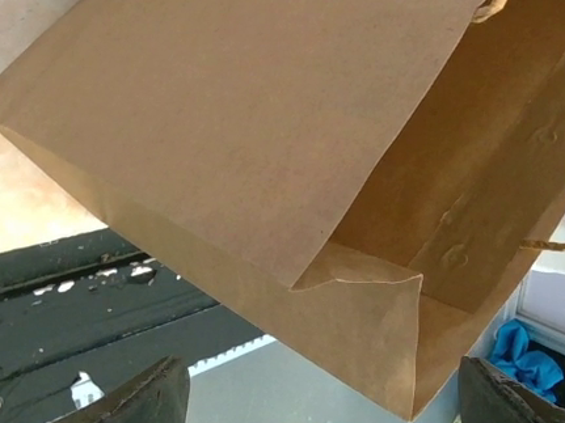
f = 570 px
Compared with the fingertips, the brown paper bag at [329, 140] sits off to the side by 0.1 inches right.
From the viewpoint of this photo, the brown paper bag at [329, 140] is 6.4 inches away.
